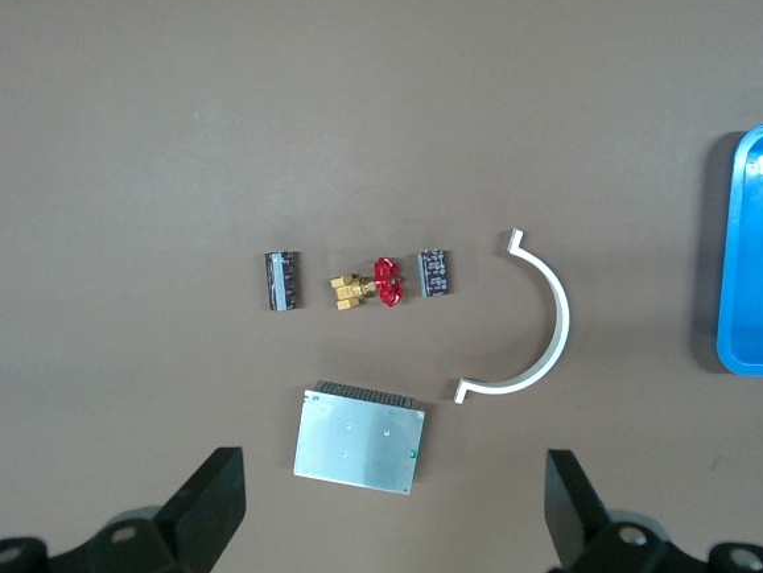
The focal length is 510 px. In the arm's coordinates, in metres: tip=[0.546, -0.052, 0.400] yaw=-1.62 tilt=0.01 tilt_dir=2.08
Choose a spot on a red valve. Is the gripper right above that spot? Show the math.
Red valve: at (386, 272)
Spot straight below the gripper: (420, 307)
Offset right in the image ~ -0.033 m
Offset up in the image ~ 0.041 m
Image right, in the arm's axes = (cos(yaw), sin(yaw)) = (cos(-1.62), sin(-1.62)) = (-0.049, -0.999)
Image up, in the arm's axes = (-sin(yaw), cos(yaw)) = (0.999, -0.049)
Move = offset right * image right + offset up * image up = -0.033 * (-0.049, -0.999) + 0.041 * (0.999, -0.049) = (0.043, 0.031) m
Goal = tip + move = (0.546, -0.052) + (0.043, 0.031) = (0.589, -0.021) m
Length of the move = sqrt(0.043**2 + 0.031**2) = 0.053 m
Lined up (within 0.02 m)? 0.053 >= 0.02, so no
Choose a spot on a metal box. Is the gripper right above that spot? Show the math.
Metal box: at (359, 433)
Spot straight below the gripper: (420, 307)
Offset right in the image ~ -0.066 m
Offset up in the image ~ -0.130 m
Image right, in the arm's axes = (cos(yaw), sin(yaw)) = (cos(-1.62), sin(-1.62)) = (-0.049, -0.999)
Image up, in the arm's axes = (-sin(yaw), cos(yaw)) = (0.999, -0.049)
Move = offset right * image right + offset up * image up = -0.066 * (-0.049, -0.999) + (-0.130) * (0.999, -0.049) = (-0.127, 0.072) m
Goal = tip + move = (0.546, -0.052) + (-0.127, 0.072) = (0.419, 0.020) m
Length of the move = sqrt((-0.127)**2 + 0.072**2) = 0.146 m
Lined up (within 0.02 m)? 0.146 >= 0.02, so no
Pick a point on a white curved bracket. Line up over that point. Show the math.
White curved bracket: at (523, 380)
Spot straight below the gripper: (420, 307)
Offset right in the image ~ 0.111 m
Offset up in the image ~ -0.080 m
Image right, in the arm's axes = (cos(yaw), sin(yaw)) = (cos(-1.62), sin(-1.62)) = (-0.049, -0.999)
Image up, in the arm's axes = (-sin(yaw), cos(yaw)) = (0.999, -0.049)
Move = offset right * image right + offset up * image up = 0.111 * (-0.049, -0.999) + (-0.080) * (0.999, -0.049) = (-0.085, -0.107) m
Goal = tip + move = (0.546, -0.052) + (-0.085, -0.107) = (0.461, -0.159) m
Length of the move = sqrt((-0.085)**2 + (-0.107)**2) = 0.137 m
Already lined up (within 0.02 m)? 0.137 >= 0.02, so no
